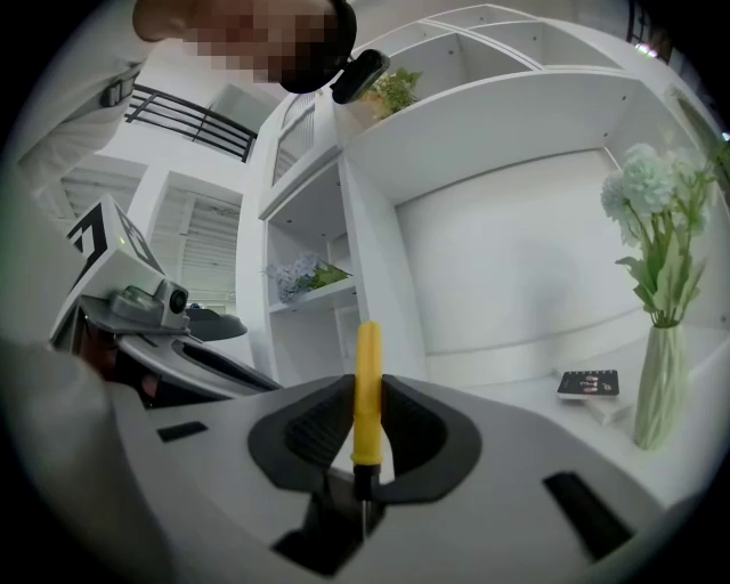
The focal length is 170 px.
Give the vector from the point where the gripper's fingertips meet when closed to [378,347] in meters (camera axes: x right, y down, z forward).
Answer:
(0.014, -0.011, 0.022)

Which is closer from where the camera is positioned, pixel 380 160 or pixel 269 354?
pixel 380 160

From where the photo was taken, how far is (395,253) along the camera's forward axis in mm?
368

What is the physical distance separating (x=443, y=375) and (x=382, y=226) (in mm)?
370

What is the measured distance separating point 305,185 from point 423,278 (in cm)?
35.5

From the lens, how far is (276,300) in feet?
1.264

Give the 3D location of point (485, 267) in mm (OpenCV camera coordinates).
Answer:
(271, -57, 353)

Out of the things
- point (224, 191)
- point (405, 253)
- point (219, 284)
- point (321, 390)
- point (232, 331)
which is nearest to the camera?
point (321, 390)

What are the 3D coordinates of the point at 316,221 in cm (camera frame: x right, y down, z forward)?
(-14.8, -20.1, 46.3)

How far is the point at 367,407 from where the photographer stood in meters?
0.098

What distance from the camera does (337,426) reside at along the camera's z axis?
7.9 centimetres

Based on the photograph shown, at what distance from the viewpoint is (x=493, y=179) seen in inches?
13.35

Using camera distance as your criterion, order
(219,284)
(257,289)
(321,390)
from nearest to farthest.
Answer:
(321,390)
(257,289)
(219,284)

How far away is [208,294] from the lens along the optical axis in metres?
2.734

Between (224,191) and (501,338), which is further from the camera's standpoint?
(224,191)

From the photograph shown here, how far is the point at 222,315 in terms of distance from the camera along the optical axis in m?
0.618

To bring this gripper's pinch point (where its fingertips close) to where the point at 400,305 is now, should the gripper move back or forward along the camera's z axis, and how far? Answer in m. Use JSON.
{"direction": "forward", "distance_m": 0.217}

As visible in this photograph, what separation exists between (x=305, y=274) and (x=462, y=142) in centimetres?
43.1

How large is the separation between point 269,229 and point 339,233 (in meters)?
0.221

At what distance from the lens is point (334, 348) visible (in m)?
0.520

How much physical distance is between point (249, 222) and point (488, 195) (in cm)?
151.3

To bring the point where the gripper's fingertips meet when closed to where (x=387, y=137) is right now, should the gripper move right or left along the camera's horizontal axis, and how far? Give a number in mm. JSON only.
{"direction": "right", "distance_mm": 41}

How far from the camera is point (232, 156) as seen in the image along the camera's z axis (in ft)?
4.884

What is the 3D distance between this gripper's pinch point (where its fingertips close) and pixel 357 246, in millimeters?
179

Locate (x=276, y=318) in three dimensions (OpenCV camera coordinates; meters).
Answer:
(-0.218, 0.064, 0.379)

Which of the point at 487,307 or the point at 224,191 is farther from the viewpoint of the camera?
the point at 224,191

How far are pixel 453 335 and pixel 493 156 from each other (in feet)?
1.458
